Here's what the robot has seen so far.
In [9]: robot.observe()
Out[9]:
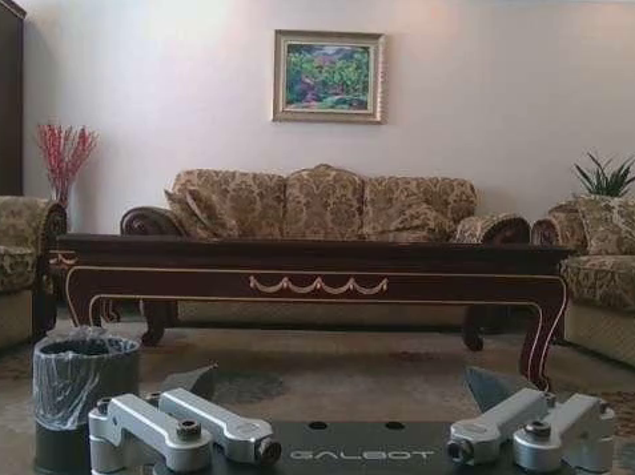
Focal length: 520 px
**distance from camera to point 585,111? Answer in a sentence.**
Relative to the camera, point 585,111 sits at a depth of 382cm.

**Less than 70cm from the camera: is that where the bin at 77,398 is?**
Nope

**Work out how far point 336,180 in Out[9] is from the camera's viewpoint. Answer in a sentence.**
Point 336,180 in Out[9] sits 354cm from the camera.

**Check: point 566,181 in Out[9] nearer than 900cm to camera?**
Yep

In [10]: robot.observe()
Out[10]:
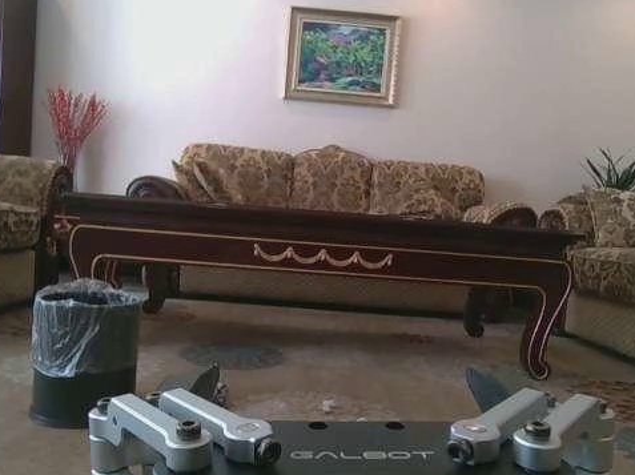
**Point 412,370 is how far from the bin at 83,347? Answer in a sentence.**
As the crow flies, the bin at 83,347 to point 412,370 is 106cm.

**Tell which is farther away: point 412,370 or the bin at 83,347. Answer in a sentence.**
Between point 412,370 and the bin at 83,347, the greater distance from the camera belongs to point 412,370.

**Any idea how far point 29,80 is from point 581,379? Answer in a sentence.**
The actual distance between point 29,80 and point 581,379 is close to 383cm.

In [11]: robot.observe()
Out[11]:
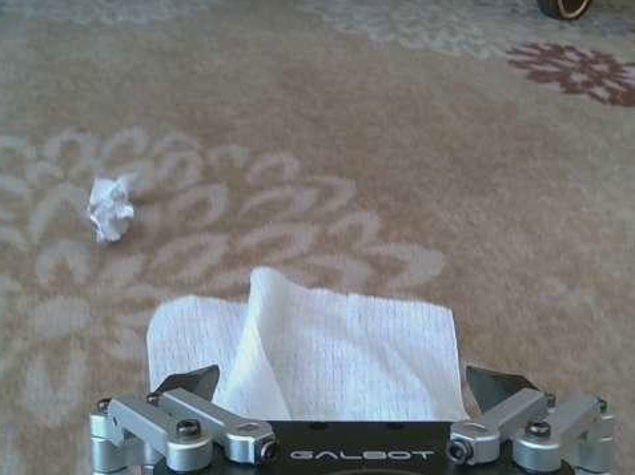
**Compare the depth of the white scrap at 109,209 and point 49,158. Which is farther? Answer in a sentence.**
Of the white scrap at 109,209 and point 49,158, the more remote from the camera is point 49,158.

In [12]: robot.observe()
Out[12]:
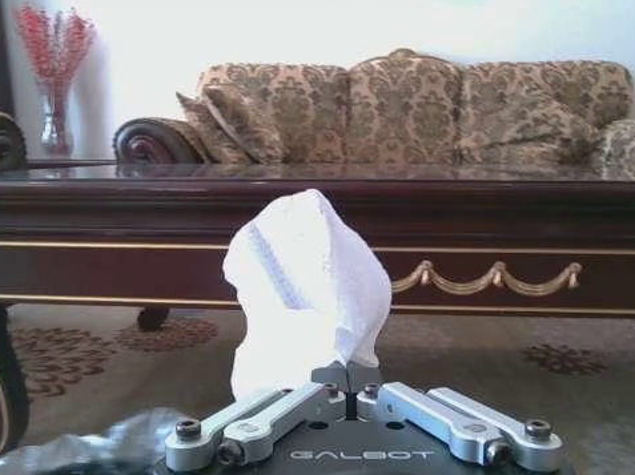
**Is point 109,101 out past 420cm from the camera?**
Nope

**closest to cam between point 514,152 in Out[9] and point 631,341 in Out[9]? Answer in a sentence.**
Between point 514,152 in Out[9] and point 631,341 in Out[9], the one that comes first in depth is point 631,341 in Out[9].

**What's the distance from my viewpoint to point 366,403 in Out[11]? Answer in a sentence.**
Point 366,403 in Out[11] is at a depth of 24cm.

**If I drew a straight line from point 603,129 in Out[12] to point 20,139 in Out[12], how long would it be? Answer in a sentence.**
distance from point 603,129 in Out[12] to point 20,139 in Out[12] is roughly 231cm

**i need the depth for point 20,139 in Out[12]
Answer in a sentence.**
Along the camera's viewing axis, point 20,139 in Out[12] is 170cm out.

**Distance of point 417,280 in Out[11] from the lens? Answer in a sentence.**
From where the picture was taken, point 417,280 in Out[11] is about 32cm away.

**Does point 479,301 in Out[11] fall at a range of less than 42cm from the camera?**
Yep

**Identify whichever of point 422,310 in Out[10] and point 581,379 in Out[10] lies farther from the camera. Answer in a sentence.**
Of point 422,310 in Out[10] and point 581,379 in Out[10], the more remote from the camera is point 422,310 in Out[10].

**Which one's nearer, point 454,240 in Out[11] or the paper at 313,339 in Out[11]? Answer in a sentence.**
From the camera's viewpoint, the closer of point 454,240 in Out[11] and the paper at 313,339 in Out[11] is the paper at 313,339 in Out[11].

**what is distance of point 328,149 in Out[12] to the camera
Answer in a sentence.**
Point 328,149 in Out[12] has a depth from the camera of 248cm.

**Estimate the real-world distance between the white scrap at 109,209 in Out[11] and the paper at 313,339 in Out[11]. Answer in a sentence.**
In the real scene, the white scrap at 109,209 in Out[11] and the paper at 313,339 in Out[11] are separated by 15cm, point to point.

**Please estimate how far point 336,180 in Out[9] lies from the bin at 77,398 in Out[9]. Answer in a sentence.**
The vector from point 336,180 in Out[9] to the bin at 77,398 in Out[9] has a length of 266cm.

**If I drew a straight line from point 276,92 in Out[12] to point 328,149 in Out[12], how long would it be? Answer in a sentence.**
The direct distance between point 276,92 in Out[12] and point 328,149 in Out[12] works out to 37cm.

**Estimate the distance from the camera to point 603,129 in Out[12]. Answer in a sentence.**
The camera's distance to point 603,129 in Out[12] comes out to 230cm.

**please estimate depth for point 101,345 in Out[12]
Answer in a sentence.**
The photo places point 101,345 in Out[12] at a depth of 148cm.

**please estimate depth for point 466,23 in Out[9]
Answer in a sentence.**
The distance between the lens and point 466,23 in Out[9] is 382cm.

